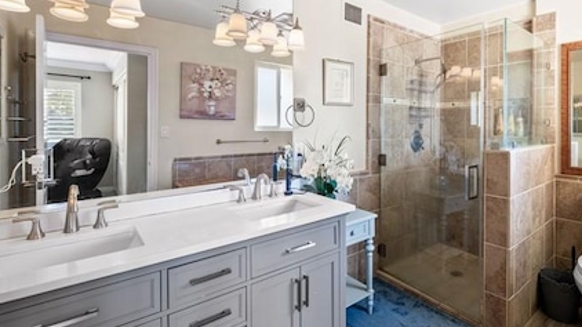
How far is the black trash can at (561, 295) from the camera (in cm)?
218.2
